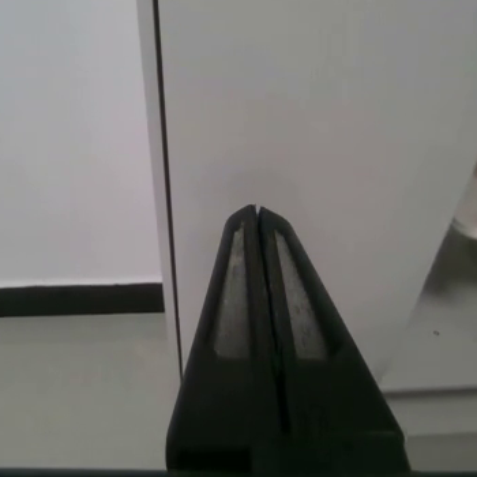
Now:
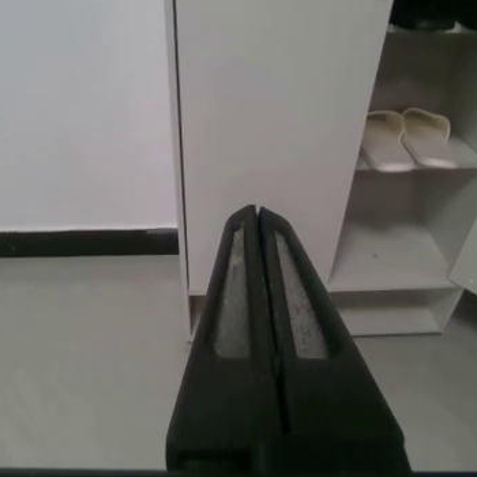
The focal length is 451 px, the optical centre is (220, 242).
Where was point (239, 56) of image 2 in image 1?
[267, 69]
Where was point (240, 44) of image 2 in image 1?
[271, 47]
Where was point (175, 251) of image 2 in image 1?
[164, 311]
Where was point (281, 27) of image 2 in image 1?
[348, 16]
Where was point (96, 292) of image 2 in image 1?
[60, 369]
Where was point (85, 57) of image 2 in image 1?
[32, 63]
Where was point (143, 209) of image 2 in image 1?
[123, 260]
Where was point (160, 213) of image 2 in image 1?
[144, 264]
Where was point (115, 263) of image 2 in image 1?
[87, 327]
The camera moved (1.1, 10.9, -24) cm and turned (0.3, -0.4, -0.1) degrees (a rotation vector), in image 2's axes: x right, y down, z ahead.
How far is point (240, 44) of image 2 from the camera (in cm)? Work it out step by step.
Match in image 1: (271, 47)
Lens distortion: small
Without the rotation = (271, 47) rotated by (-0.3, 0.4, 0.1) degrees = (274, 50)
Disparity in x = 274 - 240 = 34 px
Pixels from centre = 274 - 220 = 54 px
Depth = (focal length · move right - pixels from centre · move ahead) / disparity = (451 · 1.1 - 54 · (-24)) / 34 = (496.1 - (-1296)) / 34 = 1792.1 / 34 = 52.7 cm
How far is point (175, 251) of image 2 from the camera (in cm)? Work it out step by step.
Match in image 1: (164, 311)
Lens distortion: small
Without the rotation = (164, 311) rotated by (-0.3, 0.4, 0.1) degrees = (167, 313)
Disparity in y = 313 - 251 = 62 px
Pixels from centre = 313 - 242 = 71 px
Depth = (focal length · move down - pixels from centre · move ahead) / disparity = (451 · 10.9 - 71 · (-24)) / 62 = (4915.9 - (-1704)) / 62 = 6619.9 / 62 = 106.8 cm
